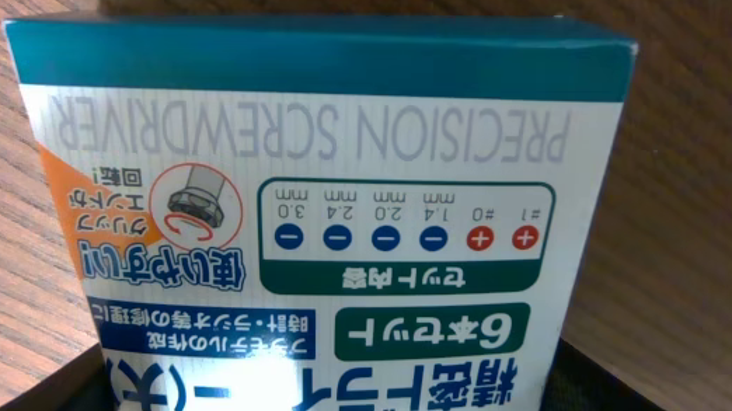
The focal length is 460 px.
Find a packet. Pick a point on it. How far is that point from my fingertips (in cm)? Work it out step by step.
Where the fingertips would meet: pixel (341, 339), depth ~ 9.5 cm
Packet: pixel (326, 173), depth ~ 5.6 cm
Ahead = object depth - fingertip depth = 5.6 - 9.5 = -3.9 cm
Right of the fingertips ~ -0.2 cm
Down from the fingertips ~ -3.4 cm
Straight-line distance = sqrt(ahead**2 + right**2 + down**2) = sqrt((-3.9)**2 + (-0.2)**2 + (-3.4)**2) = 5.2 cm
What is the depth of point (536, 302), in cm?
6.5
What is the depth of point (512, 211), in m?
0.059
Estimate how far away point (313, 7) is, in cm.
7.2
